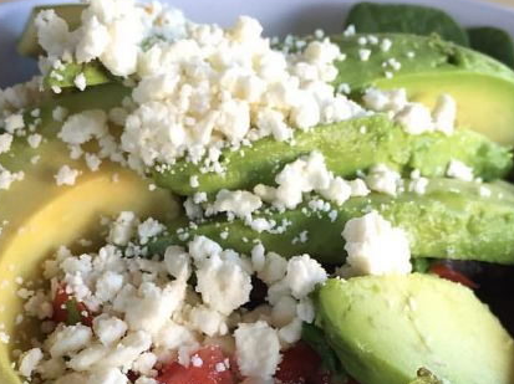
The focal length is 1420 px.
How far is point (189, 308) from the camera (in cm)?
24.2
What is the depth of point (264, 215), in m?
0.248
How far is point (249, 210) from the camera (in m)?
0.247
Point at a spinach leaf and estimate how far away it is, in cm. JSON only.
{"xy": [405, 20], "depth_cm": 31.7}
